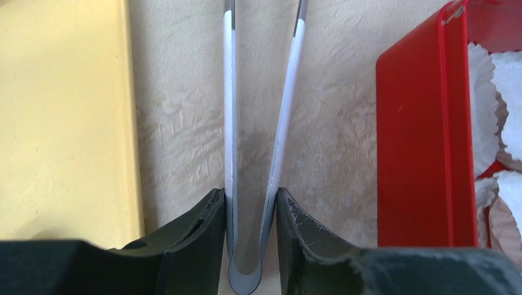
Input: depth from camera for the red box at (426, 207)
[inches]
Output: about 4.9 inches
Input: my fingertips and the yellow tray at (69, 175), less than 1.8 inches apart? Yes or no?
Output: no
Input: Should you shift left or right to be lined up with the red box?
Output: right
